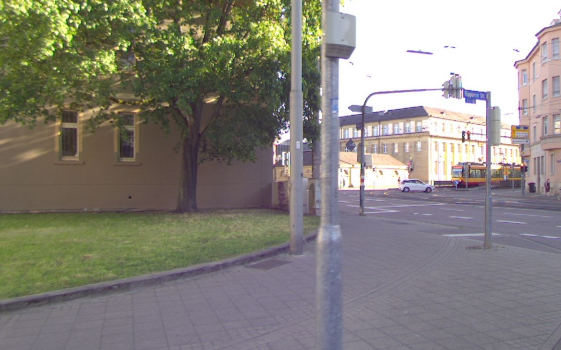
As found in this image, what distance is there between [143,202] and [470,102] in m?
16.3

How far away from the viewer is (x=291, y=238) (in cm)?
1006

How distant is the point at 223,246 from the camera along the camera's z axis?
10.2 meters

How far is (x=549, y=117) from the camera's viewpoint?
43.1m

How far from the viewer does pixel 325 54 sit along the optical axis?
280 centimetres

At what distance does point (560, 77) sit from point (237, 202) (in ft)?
111

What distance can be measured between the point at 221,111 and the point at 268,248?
408 inches

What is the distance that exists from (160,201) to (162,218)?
21.7ft

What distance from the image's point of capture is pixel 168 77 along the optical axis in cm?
1454

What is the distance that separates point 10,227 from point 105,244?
15.1 ft

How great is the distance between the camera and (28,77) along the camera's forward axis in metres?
14.4

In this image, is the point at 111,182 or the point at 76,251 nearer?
the point at 76,251

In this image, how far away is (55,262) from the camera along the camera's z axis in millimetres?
8725

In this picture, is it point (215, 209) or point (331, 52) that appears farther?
point (215, 209)

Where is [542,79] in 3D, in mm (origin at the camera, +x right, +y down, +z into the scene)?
(24695, -8680, 44192)

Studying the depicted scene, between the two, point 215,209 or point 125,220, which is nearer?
point 125,220

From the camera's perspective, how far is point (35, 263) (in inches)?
335

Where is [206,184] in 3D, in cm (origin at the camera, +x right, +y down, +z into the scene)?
(-341, 44, 2373)

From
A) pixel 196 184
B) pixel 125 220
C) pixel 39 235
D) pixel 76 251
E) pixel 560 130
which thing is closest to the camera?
pixel 76 251

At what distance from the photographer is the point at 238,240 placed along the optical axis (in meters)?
11.4

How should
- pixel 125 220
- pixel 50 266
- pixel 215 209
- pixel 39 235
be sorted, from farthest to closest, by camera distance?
pixel 215 209 > pixel 125 220 > pixel 39 235 > pixel 50 266

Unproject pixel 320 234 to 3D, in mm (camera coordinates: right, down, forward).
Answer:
(1054, 1480, 12717)

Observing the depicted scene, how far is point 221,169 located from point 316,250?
14166 mm
